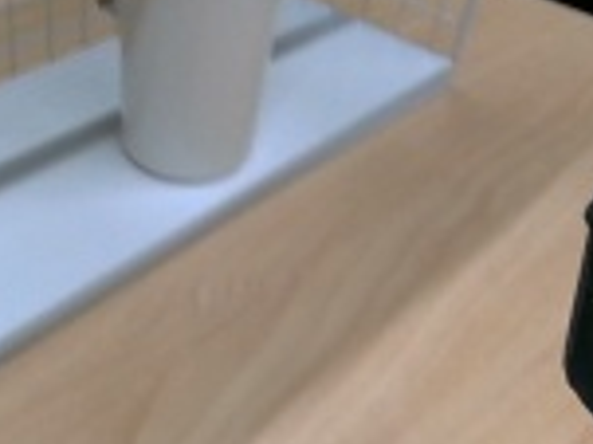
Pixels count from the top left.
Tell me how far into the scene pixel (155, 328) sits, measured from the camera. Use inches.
about 13.6 in
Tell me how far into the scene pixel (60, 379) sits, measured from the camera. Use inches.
about 12.4 in
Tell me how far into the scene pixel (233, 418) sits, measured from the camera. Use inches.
about 12.4 in
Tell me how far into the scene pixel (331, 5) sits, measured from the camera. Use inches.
about 23.3 in
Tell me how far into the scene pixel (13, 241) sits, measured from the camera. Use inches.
about 13.7 in
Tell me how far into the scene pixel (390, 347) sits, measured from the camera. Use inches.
about 14.2 in
